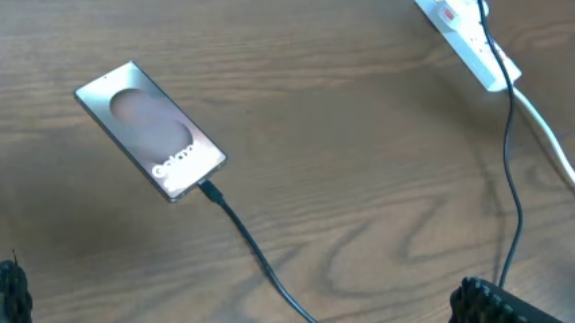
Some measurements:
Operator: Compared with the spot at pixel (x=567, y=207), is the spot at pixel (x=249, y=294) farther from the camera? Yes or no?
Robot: no
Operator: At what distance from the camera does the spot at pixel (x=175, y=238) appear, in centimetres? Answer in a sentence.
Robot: Looking through the camera, the spot at pixel (x=175, y=238) is about 39.9 cm away.
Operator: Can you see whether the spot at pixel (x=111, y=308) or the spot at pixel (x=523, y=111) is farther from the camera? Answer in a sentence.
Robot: Between the spot at pixel (x=111, y=308) and the spot at pixel (x=523, y=111), the more distant from the lens is the spot at pixel (x=523, y=111).
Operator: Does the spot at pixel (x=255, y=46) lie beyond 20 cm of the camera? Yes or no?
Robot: yes
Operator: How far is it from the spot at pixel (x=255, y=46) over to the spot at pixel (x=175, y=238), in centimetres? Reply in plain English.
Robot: Straight-line distance, the spot at pixel (x=255, y=46) to the spot at pixel (x=175, y=238): 27.7 cm.
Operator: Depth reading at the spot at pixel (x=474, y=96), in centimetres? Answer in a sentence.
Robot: The distance from the camera to the spot at pixel (x=474, y=96) comes out to 63.5 cm.
